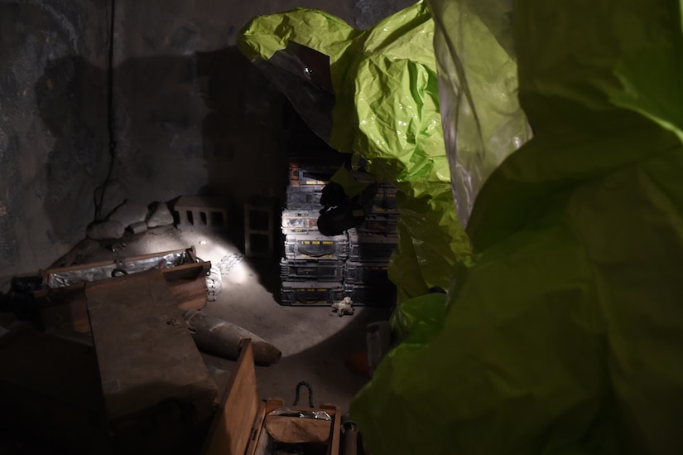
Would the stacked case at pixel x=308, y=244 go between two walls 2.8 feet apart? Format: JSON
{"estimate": true}
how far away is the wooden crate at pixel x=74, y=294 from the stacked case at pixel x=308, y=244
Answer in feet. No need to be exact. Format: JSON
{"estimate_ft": 5}
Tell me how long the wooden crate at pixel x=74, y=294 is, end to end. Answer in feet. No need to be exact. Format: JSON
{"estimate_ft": 3}
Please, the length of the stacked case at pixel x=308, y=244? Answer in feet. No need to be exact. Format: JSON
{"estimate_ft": 3}
